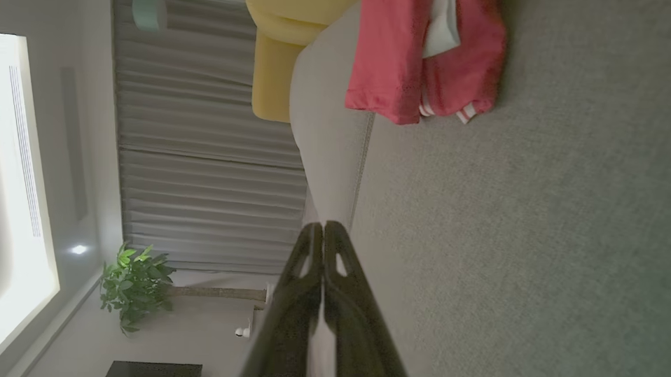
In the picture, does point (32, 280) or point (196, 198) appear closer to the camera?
point (32, 280)

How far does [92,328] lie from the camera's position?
3.106 meters

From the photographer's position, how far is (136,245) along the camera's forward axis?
4032 millimetres

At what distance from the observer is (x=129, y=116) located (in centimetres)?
354.1

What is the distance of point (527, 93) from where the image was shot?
168mm

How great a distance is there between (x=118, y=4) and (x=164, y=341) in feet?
10.546

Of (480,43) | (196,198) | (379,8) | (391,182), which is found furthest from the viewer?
(196,198)

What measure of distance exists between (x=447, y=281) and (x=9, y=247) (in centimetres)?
365.6

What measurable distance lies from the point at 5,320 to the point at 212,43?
302.9 centimetres

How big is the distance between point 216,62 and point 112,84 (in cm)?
105.7

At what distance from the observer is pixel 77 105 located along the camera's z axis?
3.335 meters

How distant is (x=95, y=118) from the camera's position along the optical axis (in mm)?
3460

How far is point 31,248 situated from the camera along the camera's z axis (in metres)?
2.871

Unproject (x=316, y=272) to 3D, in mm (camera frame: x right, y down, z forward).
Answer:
(-4, 20, 82)

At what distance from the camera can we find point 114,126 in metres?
3.512

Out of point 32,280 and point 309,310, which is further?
point 32,280

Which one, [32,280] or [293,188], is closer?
[32,280]

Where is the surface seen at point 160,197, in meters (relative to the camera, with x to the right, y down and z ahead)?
(-2.011, 0.104, 3.871)

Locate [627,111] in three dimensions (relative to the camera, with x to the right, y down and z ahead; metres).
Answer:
(0.102, -0.027, 0.123)

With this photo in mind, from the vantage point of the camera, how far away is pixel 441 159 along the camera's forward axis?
234 mm

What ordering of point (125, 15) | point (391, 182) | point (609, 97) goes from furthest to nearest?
1. point (125, 15)
2. point (391, 182)
3. point (609, 97)

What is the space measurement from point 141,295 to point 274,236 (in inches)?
62.53

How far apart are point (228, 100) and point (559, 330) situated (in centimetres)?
382.9
